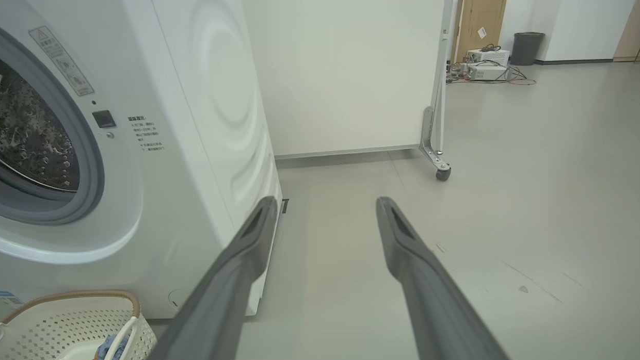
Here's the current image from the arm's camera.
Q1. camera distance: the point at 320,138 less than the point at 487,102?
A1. Yes

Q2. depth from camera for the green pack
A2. I'd need a view that shows the green pack, and this one doesn't.

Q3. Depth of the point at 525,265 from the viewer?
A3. The depth is 617 millimetres.

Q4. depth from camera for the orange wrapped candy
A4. There isn't an orange wrapped candy in this view.

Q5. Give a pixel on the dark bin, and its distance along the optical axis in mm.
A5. 525,48, 3067 millimetres

